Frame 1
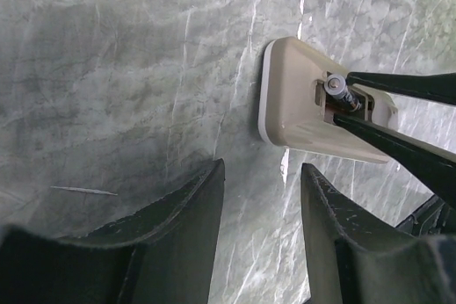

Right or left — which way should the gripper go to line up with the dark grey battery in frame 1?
right
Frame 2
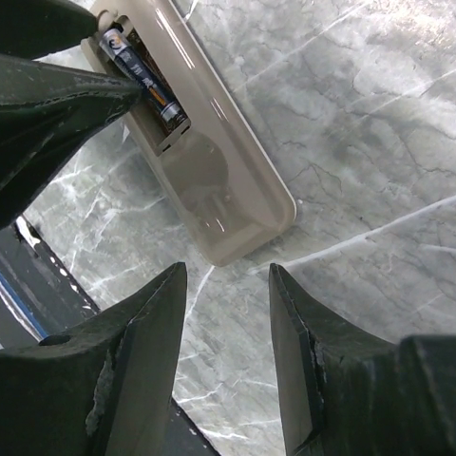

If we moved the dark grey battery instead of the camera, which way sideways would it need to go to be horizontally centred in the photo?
right
